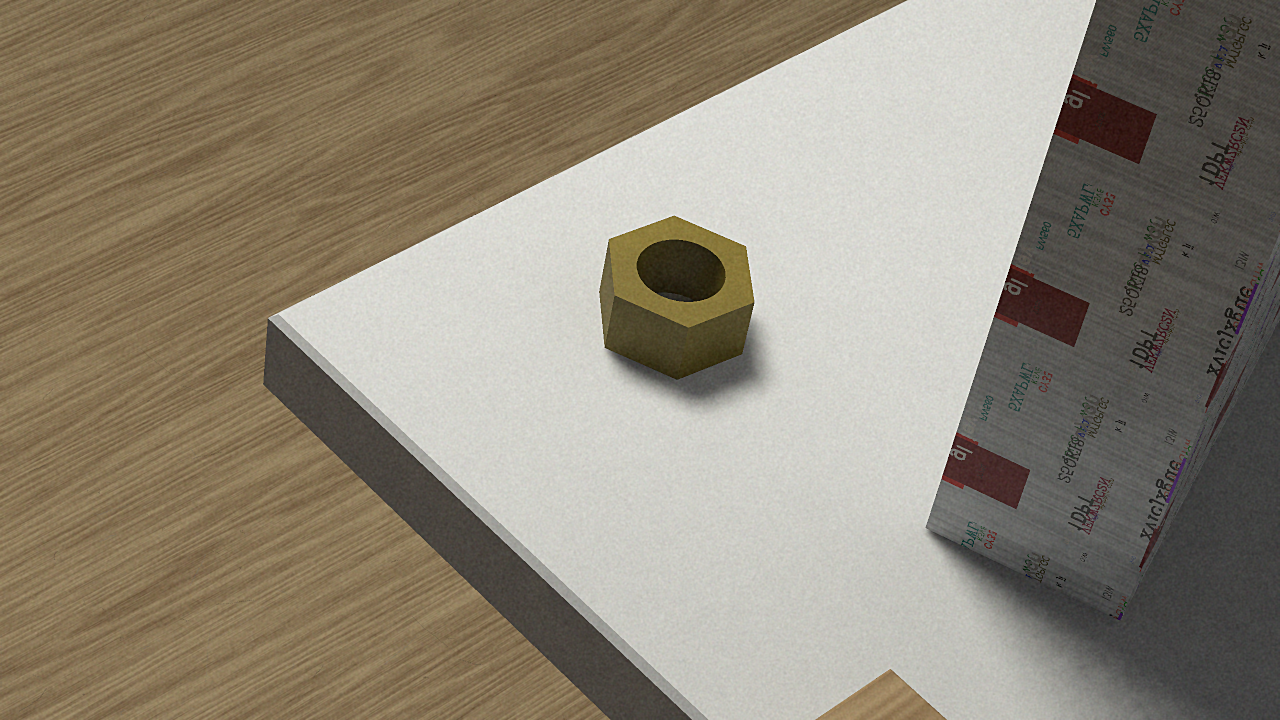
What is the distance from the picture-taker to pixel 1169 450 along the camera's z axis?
26.98 inches

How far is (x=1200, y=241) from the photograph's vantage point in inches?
25.33

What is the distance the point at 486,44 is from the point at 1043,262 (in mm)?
1293

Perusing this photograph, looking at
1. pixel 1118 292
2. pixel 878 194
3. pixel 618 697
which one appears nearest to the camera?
pixel 1118 292

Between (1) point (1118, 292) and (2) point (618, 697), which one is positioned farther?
(2) point (618, 697)

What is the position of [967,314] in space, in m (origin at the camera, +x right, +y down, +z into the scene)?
(0.093, -0.013, 0.803)

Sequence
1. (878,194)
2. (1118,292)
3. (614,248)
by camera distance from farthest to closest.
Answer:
(878,194), (614,248), (1118,292)

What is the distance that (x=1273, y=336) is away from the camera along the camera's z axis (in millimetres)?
815

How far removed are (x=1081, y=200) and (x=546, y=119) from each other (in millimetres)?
1249

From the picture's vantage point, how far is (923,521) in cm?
74.3

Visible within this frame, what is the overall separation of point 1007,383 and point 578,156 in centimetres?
118.1

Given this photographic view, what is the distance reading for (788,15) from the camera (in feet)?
6.571

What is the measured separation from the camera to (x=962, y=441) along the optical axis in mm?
716

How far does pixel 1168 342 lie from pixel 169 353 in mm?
1095

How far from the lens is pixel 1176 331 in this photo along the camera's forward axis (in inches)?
26.07

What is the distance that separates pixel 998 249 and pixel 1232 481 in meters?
0.102

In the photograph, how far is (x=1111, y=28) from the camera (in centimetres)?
62.0

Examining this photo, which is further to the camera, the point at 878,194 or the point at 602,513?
the point at 878,194

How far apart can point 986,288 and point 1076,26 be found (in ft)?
0.444

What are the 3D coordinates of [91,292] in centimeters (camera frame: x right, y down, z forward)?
(-33.3, -4.1, 170.9)

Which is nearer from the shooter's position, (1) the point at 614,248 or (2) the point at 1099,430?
(2) the point at 1099,430

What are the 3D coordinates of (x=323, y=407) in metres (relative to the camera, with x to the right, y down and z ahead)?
(-0.086, 0.013, 0.762)

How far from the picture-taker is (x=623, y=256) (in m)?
0.769
